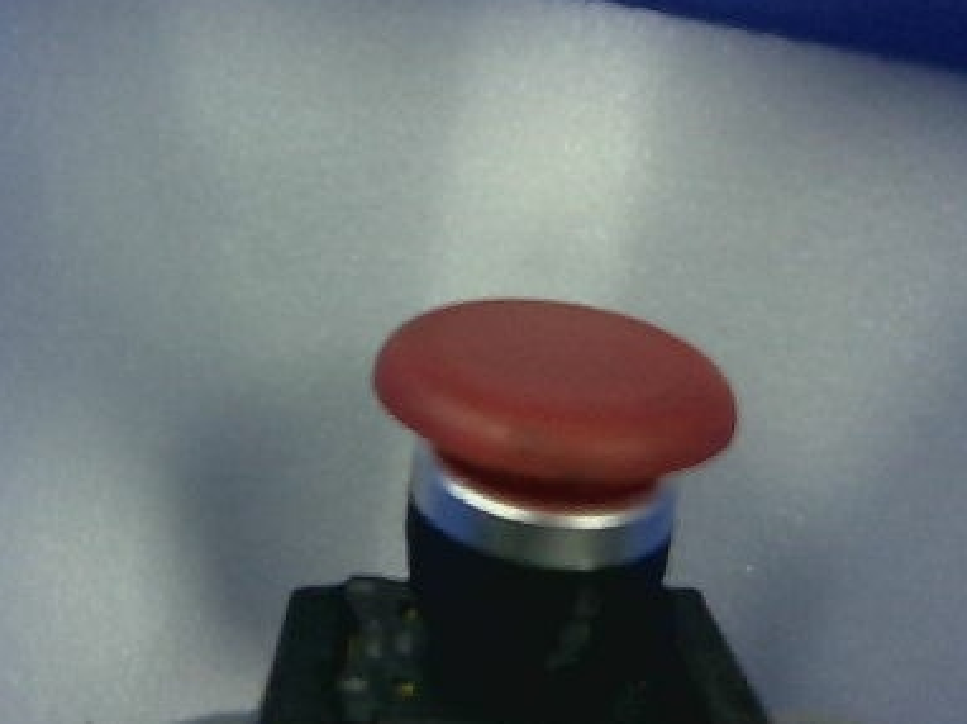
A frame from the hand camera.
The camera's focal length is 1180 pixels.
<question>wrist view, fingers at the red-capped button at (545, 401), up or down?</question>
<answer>Up</answer>
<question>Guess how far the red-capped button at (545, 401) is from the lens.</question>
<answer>5.1 in</answer>
